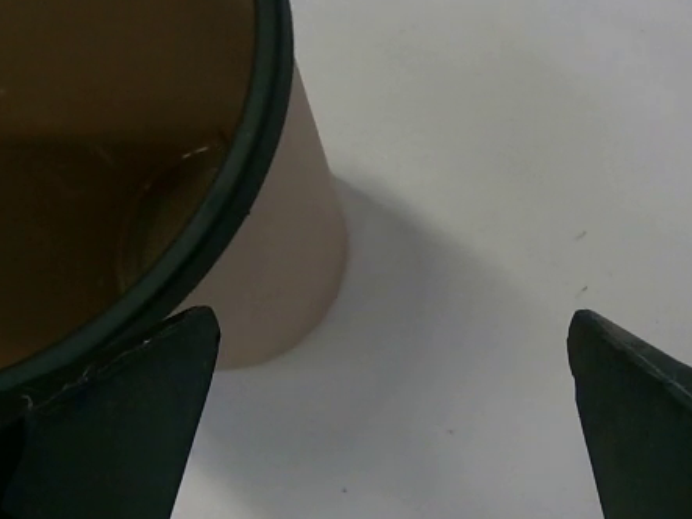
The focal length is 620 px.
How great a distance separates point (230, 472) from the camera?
0.395 m

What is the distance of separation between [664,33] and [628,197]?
127 millimetres

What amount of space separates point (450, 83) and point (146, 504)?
366 millimetres

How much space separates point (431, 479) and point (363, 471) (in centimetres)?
4.3

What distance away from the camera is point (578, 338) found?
13.8cm

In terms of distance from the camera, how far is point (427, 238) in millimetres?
404

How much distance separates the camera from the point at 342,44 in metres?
0.441

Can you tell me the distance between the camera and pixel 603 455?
11.9cm

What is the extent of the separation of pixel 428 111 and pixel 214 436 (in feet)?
0.844

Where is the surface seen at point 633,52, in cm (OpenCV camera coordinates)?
(20.3, -14.6, 40.9)

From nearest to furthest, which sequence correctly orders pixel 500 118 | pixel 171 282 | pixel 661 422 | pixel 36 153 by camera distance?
pixel 661 422 → pixel 171 282 → pixel 36 153 → pixel 500 118

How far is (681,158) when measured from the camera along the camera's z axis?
0.390 meters

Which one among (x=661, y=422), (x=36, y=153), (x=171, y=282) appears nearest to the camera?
(x=661, y=422)

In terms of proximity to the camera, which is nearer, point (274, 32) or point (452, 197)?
point (274, 32)

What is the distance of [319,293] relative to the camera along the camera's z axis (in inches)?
14.36

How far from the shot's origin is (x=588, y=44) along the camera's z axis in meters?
0.415

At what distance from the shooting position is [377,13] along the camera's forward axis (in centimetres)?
44.2

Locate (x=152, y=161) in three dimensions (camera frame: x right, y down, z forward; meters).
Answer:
(-0.125, -0.064, 0.411)

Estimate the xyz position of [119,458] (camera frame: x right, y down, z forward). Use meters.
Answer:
(-0.038, 0.033, 0.108)

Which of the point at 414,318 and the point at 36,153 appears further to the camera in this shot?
the point at 414,318

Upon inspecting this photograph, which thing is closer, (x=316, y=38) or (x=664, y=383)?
(x=664, y=383)

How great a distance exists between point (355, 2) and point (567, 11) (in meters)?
0.155

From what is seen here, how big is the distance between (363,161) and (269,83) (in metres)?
0.260
